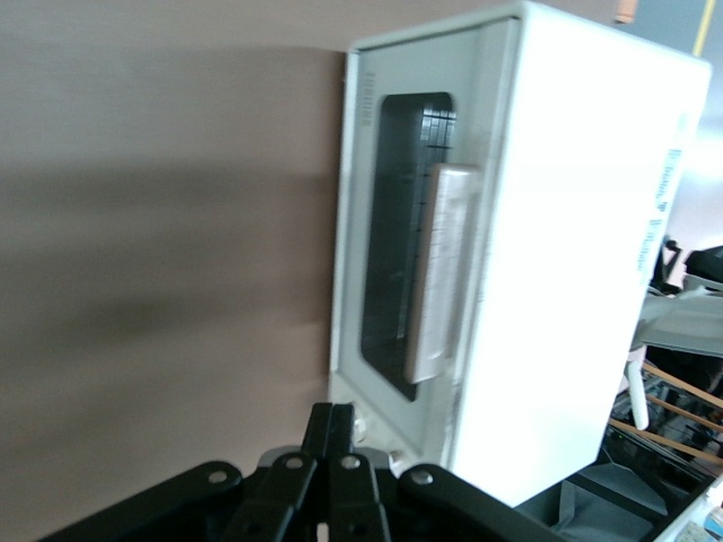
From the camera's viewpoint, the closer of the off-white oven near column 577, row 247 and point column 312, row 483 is point column 312, row 483.
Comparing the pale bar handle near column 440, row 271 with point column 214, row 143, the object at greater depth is point column 214, row 143.
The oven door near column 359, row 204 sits 0.370 m from the camera.
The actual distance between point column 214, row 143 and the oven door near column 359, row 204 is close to 0.126 m.
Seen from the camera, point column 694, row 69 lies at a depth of 0.300 m.
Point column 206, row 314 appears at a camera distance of 0.384 m.
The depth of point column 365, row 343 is 0.385 m.
